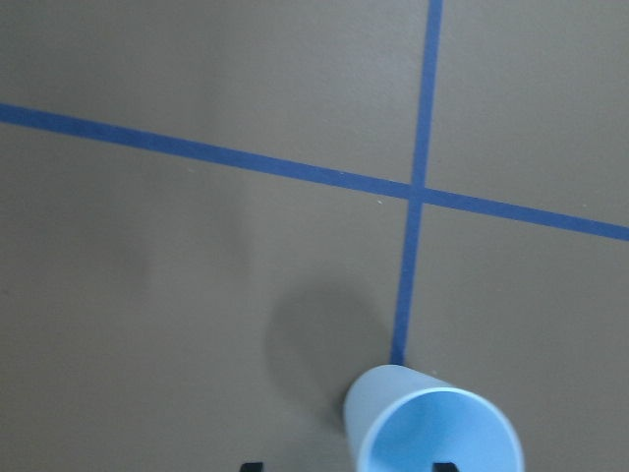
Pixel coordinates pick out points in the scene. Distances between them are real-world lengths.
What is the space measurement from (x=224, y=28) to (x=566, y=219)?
262mm

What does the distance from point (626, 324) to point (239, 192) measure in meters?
0.29

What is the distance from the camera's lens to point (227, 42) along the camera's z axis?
0.889 feet

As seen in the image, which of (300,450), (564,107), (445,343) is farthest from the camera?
(564,107)

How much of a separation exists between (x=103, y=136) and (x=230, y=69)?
0.08 metres

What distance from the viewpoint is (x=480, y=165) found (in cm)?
30.7

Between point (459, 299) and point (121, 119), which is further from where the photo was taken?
point (459, 299)

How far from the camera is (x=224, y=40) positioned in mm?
271

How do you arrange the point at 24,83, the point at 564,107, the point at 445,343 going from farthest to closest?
the point at 564,107 > the point at 445,343 > the point at 24,83

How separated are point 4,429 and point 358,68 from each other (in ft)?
0.95

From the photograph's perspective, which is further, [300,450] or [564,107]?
[564,107]

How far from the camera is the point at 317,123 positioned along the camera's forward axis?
0.928 ft

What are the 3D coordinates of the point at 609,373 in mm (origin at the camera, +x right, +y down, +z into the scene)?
(213, 97, 327)

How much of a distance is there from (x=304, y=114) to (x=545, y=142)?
17.3 centimetres

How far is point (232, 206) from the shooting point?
0.27m

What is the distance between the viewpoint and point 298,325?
0.910ft

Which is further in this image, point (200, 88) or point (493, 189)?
point (493, 189)

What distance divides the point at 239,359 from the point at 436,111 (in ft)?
0.66

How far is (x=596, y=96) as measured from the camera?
330mm

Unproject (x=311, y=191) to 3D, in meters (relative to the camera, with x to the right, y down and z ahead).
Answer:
(-0.002, -0.029, 0.281)

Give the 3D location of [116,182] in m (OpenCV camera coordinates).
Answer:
(-0.111, -0.031, 0.256)

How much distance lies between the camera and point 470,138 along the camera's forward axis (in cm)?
30.6

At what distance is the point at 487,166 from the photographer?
0.31 m
